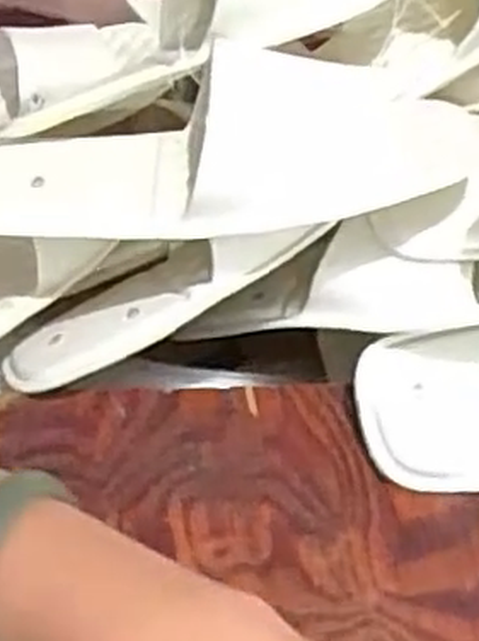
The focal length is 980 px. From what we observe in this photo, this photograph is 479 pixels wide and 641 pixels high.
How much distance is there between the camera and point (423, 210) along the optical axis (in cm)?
48.2

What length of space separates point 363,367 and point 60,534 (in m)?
0.222

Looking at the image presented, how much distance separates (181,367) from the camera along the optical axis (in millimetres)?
557

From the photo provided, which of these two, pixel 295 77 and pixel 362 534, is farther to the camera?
pixel 295 77

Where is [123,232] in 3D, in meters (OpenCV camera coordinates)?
(-0.055, -0.042, 0.465)

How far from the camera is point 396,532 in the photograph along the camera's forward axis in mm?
465

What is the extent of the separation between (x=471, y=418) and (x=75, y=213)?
0.710ft

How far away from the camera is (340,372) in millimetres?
510

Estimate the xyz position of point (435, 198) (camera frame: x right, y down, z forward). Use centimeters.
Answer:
(9.5, -6.0, 47.9)

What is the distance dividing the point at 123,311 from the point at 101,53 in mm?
222

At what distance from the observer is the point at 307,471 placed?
1.569ft

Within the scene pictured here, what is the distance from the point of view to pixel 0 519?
0.326 meters

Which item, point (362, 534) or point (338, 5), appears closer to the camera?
point (362, 534)

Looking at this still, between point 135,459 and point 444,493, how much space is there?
0.147m

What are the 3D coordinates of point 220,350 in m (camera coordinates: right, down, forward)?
(-0.011, 0.016, 0.568)

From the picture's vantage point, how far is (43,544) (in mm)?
309

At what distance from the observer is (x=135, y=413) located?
48.1cm

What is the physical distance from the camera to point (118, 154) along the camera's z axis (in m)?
0.515

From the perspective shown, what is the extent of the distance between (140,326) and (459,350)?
0.159m

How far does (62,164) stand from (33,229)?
2.09 inches
